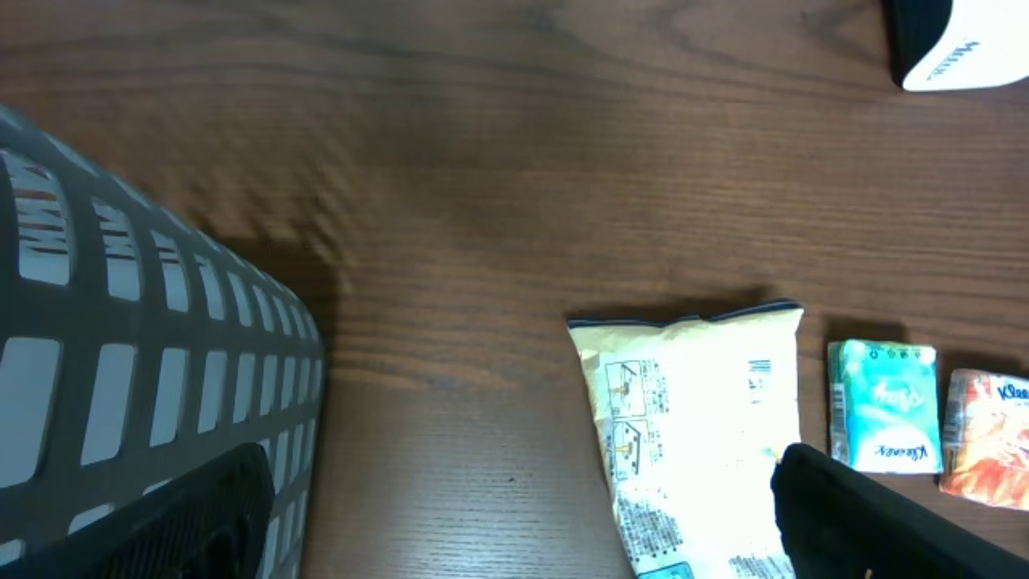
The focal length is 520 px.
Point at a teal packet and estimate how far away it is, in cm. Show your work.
Position in the image: (885, 420)
Opposite edges: (883, 344), (886, 472)
Span in the image = sqrt((886 - 883)**2 + (472 - 344)**2) = 128 px
Physical span ~ 7.2 cm
Distance = focal length * physical span / span in the image = 520 * 7.2 / 128 = 29.2 cm
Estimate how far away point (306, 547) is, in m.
0.309
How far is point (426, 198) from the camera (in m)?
0.340
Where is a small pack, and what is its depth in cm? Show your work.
Position in the image: (984, 476)
Opposite edges: (984, 502), (991, 373)
Span in the image = sqrt((991 - 984)**2 + (502 - 373)**2) = 129 px
Physical span ~ 7.2 cm
Distance = focal length * physical span / span in the image = 520 * 7.2 / 129 = 29.0 cm
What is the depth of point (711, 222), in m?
0.339
